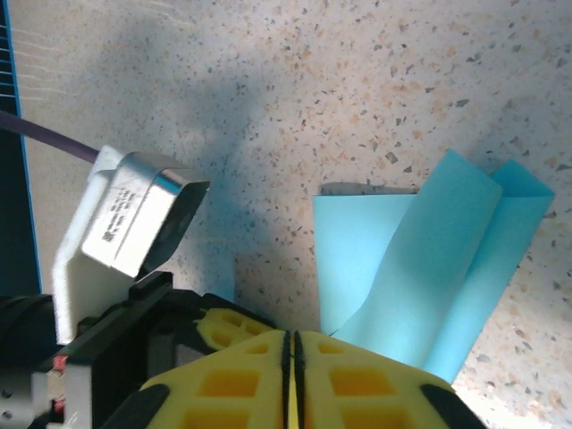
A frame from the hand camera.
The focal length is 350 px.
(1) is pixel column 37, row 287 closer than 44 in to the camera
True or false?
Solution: true
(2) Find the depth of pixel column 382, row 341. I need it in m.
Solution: 0.125 m
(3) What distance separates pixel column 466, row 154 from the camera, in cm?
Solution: 10.9 cm
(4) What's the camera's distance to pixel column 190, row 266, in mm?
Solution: 232 mm
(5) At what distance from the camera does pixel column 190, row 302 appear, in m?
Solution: 0.160 m
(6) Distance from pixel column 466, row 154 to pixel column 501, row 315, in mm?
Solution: 51 mm
